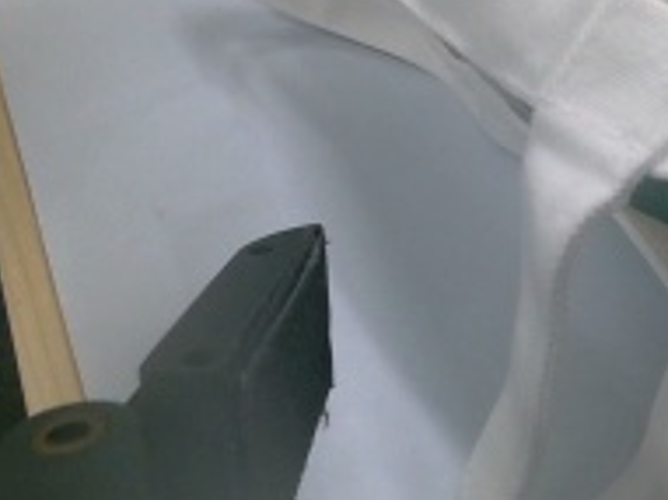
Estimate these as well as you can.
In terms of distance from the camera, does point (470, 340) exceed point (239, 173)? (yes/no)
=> No
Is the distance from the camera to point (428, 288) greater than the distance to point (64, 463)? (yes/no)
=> Yes
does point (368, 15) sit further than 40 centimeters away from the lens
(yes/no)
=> No
